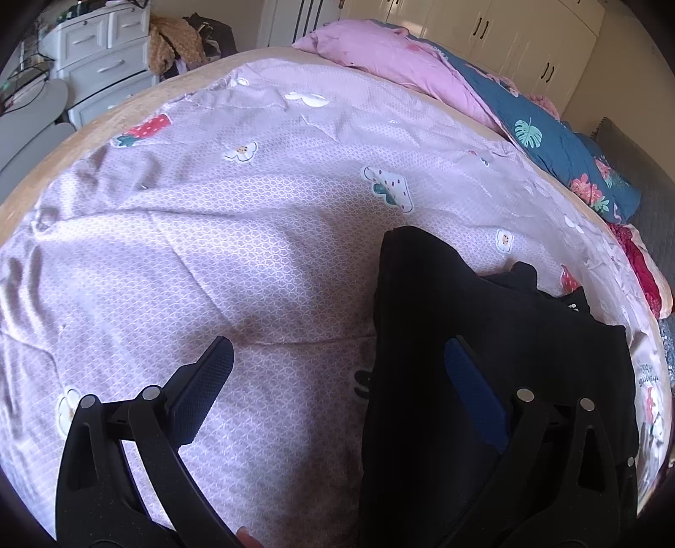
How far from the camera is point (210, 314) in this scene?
129mm

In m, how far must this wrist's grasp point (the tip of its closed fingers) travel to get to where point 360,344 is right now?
0.022

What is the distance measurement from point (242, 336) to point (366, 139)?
0.274 metres

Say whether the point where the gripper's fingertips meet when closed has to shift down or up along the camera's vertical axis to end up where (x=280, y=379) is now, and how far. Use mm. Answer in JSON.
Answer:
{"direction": "down", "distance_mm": 21}

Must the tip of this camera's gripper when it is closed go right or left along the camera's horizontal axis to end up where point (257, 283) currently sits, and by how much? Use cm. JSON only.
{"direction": "left", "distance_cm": 4.7}

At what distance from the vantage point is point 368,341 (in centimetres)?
14.7

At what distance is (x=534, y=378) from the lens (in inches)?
5.54

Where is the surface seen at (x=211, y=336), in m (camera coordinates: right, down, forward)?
(-0.067, 0.036, 0.123)

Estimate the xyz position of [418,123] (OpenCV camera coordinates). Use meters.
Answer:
(0.137, -0.247, 0.377)

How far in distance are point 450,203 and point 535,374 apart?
0.193m

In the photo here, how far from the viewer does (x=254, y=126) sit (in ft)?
0.822

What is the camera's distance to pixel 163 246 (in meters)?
0.138

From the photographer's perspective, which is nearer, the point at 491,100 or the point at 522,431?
the point at 522,431

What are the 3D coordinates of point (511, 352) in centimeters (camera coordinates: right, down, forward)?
(12.5, 6.0, 14.9)

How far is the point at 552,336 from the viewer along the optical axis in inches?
6.67

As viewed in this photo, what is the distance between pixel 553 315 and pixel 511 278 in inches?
2.58

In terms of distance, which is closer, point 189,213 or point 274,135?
point 189,213

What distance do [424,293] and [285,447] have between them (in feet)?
0.352

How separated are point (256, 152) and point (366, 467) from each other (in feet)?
0.821

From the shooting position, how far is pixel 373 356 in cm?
14.3

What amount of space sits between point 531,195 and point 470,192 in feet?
0.775

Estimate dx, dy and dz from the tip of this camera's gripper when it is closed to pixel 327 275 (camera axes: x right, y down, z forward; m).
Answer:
(-0.006, -0.031, 0.031)

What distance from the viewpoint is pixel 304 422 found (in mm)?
111

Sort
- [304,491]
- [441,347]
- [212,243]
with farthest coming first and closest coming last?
[212,243] > [441,347] > [304,491]

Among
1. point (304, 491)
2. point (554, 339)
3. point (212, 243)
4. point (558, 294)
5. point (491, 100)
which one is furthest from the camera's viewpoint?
point (491, 100)

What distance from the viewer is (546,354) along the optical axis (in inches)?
6.11

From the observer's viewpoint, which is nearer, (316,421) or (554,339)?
(316,421)
